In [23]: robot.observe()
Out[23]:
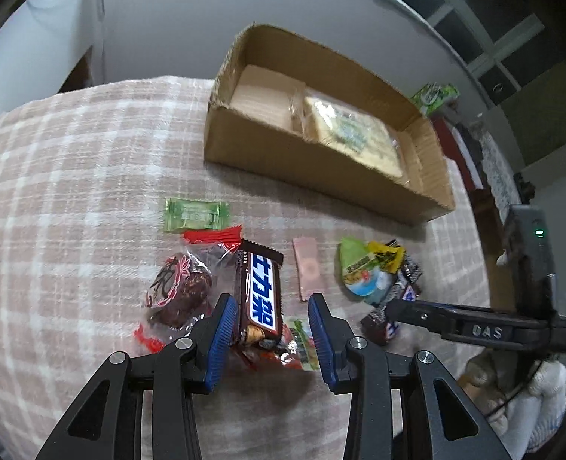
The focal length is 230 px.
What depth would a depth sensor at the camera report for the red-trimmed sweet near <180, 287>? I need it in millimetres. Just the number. 113
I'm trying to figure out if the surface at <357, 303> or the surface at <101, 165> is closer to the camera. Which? surface at <101, 165>
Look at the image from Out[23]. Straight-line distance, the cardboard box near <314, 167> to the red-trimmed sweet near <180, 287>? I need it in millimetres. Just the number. 122
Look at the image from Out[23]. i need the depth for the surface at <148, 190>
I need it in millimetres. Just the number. 148
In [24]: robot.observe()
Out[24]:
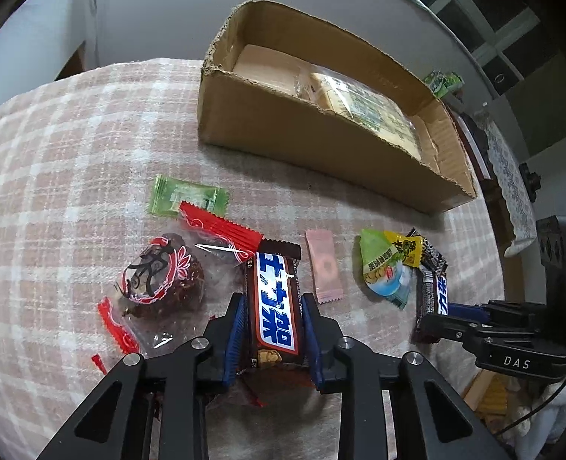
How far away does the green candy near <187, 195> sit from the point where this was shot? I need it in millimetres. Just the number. 127
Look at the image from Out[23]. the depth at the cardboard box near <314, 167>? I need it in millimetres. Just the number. 166
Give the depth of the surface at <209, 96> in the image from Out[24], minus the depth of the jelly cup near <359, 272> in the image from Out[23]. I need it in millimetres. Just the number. -73
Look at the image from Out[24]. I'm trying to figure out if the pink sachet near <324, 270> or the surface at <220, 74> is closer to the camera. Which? surface at <220, 74>
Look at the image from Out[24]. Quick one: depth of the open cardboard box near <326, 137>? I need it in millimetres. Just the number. 128
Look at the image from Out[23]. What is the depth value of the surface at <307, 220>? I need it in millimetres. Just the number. 195
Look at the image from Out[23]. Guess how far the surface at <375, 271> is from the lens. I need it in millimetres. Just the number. 187
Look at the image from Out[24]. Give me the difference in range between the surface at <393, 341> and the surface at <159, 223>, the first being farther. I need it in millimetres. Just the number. 36
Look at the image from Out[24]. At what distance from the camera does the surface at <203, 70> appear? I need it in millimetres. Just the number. 91
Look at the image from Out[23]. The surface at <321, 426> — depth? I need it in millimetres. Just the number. 140
